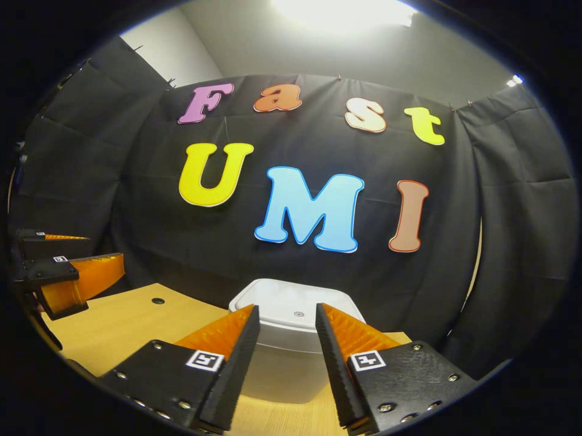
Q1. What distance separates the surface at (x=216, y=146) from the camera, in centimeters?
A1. ~69.1 cm

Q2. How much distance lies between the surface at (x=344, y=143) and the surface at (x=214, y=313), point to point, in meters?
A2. ~0.881 m

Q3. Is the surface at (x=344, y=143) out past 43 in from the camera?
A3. No

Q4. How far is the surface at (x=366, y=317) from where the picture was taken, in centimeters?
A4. ~61.9 cm

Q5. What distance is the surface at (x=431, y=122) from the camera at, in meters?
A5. ~0.638 m

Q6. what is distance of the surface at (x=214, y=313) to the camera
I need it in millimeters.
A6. ~604 mm

